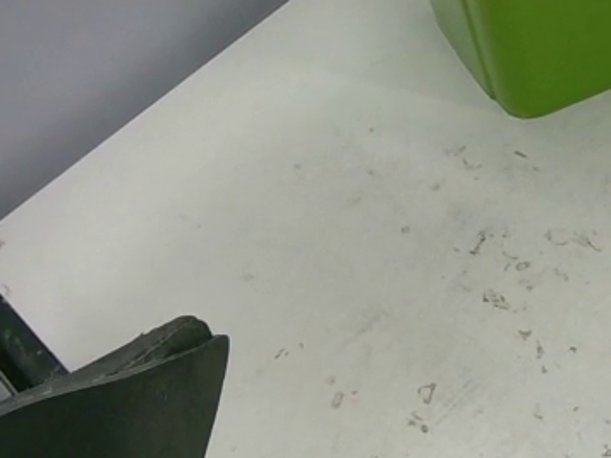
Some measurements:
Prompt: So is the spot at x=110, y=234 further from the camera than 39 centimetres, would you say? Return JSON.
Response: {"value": true}

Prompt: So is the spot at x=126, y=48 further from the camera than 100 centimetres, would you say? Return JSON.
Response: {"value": false}

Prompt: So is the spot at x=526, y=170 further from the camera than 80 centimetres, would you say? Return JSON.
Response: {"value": false}

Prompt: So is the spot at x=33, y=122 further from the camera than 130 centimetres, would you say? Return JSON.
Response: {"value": false}

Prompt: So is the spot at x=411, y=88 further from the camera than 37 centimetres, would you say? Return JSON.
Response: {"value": true}

